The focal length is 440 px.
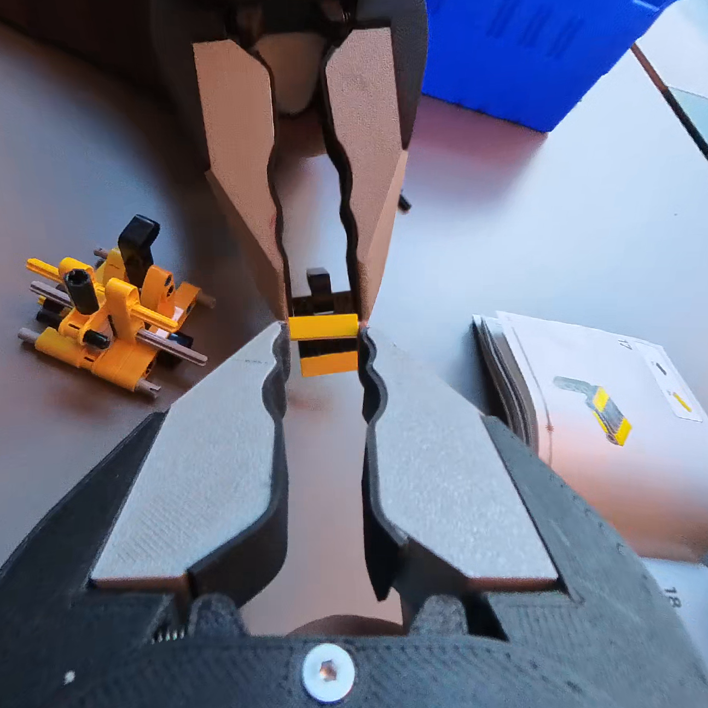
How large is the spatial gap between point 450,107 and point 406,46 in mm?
215

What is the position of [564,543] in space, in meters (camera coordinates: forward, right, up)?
(0.070, 0.033, -0.030)

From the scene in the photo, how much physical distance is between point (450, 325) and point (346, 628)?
0.151 m

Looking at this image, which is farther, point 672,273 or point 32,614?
point 672,273

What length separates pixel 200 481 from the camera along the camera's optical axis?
7.6 centimetres

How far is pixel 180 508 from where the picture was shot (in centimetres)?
7.1

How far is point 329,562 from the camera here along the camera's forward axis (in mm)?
158

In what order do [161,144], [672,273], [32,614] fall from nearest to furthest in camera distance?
1. [32,614]
2. [161,144]
3. [672,273]

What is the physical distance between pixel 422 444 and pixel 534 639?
37 mm

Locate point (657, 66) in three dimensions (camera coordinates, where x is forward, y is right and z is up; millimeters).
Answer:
(539, 342, 323)

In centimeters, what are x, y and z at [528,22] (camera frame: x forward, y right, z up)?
(30.2, 11.1, 21.2)

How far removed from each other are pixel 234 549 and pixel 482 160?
13.00 inches

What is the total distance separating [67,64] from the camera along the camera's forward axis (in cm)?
24.5

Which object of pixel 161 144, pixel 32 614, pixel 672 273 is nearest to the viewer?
pixel 32 614

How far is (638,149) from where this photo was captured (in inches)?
16.26

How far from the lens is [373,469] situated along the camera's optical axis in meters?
0.082

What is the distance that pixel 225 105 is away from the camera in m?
0.153

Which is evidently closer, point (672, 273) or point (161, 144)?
point (161, 144)

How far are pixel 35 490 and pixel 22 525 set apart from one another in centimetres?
1.1

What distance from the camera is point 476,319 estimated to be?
24.0 cm

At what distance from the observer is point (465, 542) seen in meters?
0.069

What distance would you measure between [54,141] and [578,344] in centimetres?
27.8

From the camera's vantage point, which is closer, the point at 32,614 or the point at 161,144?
the point at 32,614
